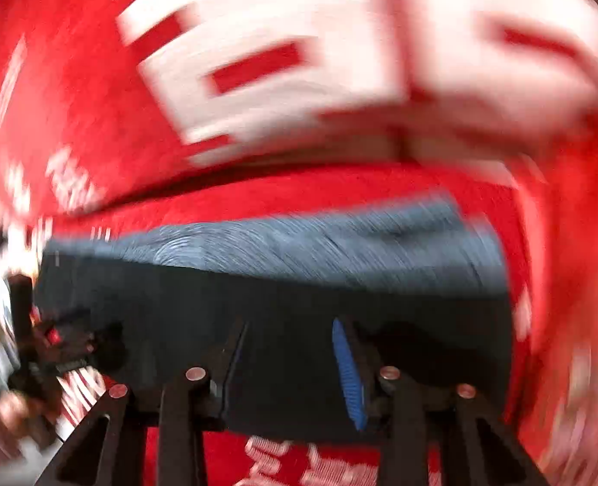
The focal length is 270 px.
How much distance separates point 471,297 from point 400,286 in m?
0.051

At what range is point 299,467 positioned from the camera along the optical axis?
0.141 meters

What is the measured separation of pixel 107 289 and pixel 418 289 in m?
0.336

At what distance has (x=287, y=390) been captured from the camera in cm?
16.3

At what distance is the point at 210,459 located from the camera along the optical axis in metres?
0.162

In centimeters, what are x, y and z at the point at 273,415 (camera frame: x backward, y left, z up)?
(-16.0, 1.7, -12.2)

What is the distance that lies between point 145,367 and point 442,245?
0.277 meters

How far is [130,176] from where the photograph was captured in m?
0.259

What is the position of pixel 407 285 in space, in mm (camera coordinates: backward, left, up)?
(-164, -72, -28)

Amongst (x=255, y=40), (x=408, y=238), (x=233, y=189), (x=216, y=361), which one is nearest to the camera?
(x=216, y=361)

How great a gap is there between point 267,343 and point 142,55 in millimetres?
230

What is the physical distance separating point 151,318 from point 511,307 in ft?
0.996

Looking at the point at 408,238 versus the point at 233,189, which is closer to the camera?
the point at 408,238

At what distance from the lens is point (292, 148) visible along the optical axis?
215 millimetres

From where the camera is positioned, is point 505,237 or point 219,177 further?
point 219,177

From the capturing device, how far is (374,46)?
113 mm

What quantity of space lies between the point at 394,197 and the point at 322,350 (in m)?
0.123

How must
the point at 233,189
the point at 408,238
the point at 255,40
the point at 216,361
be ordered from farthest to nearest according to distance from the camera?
the point at 233,189 > the point at 408,238 > the point at 255,40 > the point at 216,361

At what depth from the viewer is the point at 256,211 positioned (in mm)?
228

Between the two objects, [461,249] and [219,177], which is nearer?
[461,249]

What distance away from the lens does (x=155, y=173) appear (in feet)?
0.835

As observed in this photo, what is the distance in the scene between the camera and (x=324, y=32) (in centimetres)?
10.9

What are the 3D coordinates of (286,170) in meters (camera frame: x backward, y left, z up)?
(-0.236, 0.011, 0.066)
